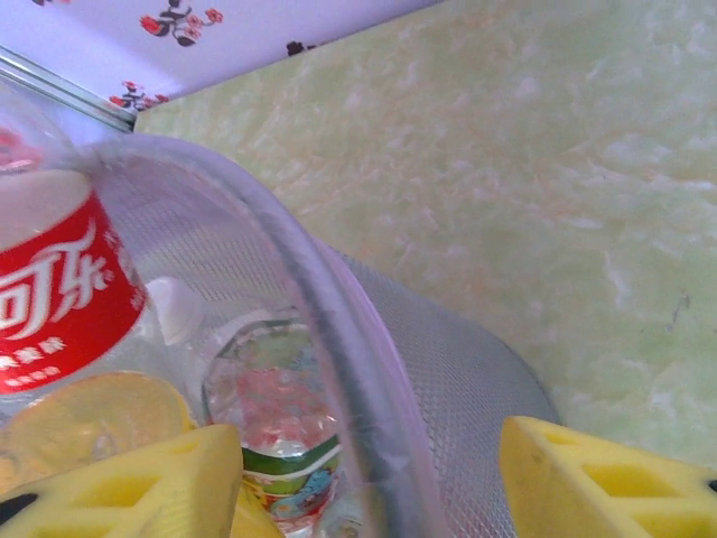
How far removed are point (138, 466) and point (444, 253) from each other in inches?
12.79

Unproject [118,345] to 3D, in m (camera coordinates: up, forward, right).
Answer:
(-0.027, 0.152, -0.086)

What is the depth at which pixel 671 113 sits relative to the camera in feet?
0.99

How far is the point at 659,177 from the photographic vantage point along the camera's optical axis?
11.74 inches

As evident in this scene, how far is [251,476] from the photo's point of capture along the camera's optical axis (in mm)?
160

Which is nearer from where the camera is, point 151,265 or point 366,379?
point 366,379

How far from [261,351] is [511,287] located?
0.732ft

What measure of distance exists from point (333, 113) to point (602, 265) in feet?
1.04

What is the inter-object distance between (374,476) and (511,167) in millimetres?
335

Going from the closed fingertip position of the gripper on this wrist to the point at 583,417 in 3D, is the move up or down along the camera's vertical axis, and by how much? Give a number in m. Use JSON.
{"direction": "down", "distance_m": 0.064}

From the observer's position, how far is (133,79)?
0.66 m

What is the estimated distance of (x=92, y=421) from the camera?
5.03 inches

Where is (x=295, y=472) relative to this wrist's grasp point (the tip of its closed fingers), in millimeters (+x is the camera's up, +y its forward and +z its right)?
(-38, 66, -26)

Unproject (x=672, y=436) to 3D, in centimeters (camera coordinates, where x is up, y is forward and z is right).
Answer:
(-10.2, 26.5, 19.1)

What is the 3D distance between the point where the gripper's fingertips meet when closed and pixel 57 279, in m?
0.10

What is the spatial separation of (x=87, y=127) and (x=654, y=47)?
2.629 ft

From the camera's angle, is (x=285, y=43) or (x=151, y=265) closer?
(x=151, y=265)

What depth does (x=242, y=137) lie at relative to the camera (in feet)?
1.84

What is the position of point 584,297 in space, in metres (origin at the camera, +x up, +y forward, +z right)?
(-0.020, 0.308, 0.158)

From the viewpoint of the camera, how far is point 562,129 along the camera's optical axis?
341mm

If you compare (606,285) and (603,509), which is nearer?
(603,509)

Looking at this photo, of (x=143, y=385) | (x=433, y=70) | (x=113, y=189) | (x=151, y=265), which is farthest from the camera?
(x=433, y=70)

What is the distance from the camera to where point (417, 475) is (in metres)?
0.07

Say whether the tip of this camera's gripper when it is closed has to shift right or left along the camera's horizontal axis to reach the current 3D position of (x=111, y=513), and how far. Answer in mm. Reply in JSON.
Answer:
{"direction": "left", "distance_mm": 36}

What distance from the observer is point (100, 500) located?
6.9 cm

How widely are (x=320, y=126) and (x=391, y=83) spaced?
0.09 meters

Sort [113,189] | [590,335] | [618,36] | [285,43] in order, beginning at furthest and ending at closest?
[285,43] → [618,36] → [590,335] → [113,189]
